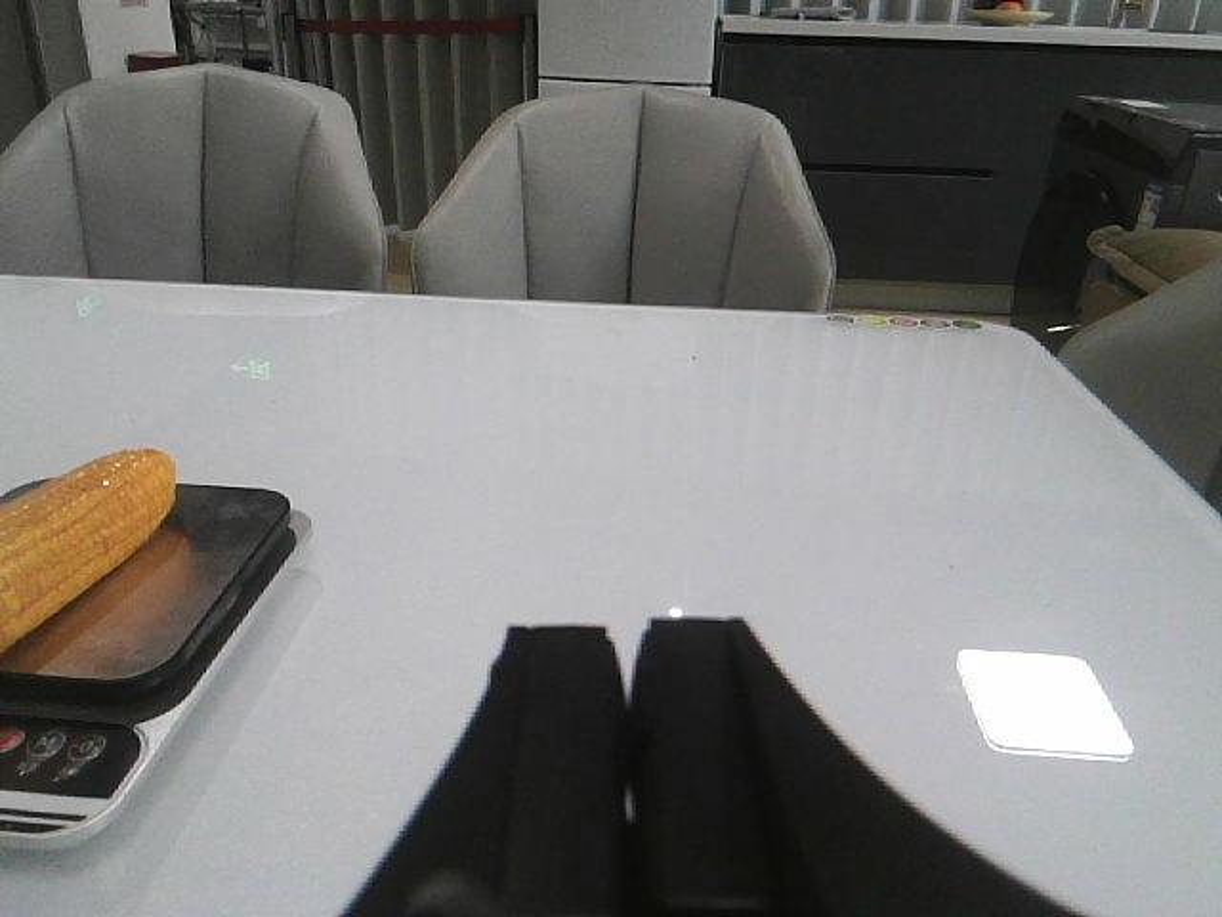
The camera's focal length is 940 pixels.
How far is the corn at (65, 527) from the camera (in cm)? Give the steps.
True size ≈ 4.3 cm
Edges: (37, 488), (102, 577)
Size in pixels = sqrt((102 - 37)^2 + (577 - 488)^2) = 110 px
Depth = focal length * true size / size in pixels = 940 * 4.3 / 110 = 36.7 cm
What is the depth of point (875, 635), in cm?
43.4
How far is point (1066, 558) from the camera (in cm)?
49.8
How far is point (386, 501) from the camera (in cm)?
53.3
